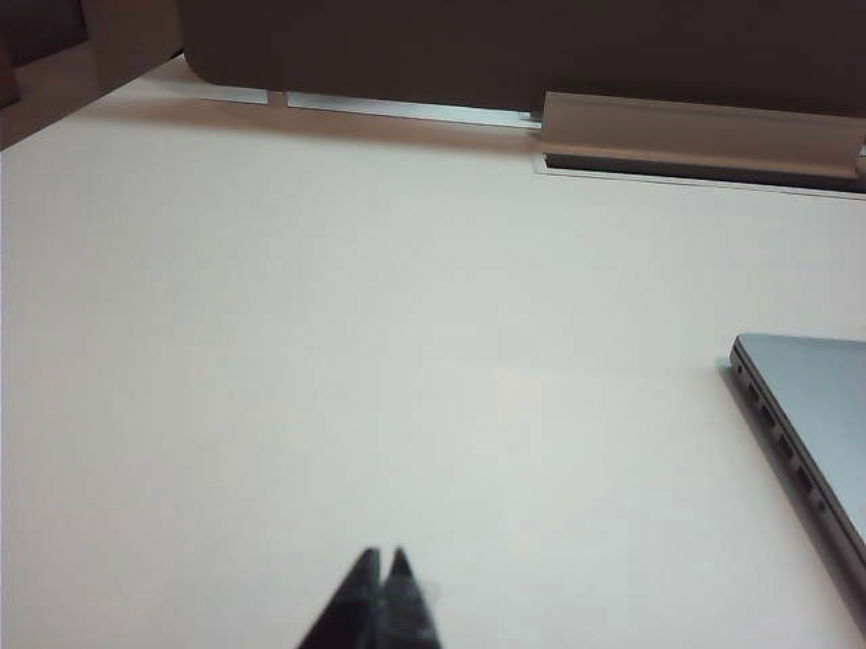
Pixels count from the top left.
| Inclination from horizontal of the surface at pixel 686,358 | 0° |
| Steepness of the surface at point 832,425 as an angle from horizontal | 0° |
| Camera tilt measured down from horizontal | 34° |
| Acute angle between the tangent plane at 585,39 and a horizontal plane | 87° |
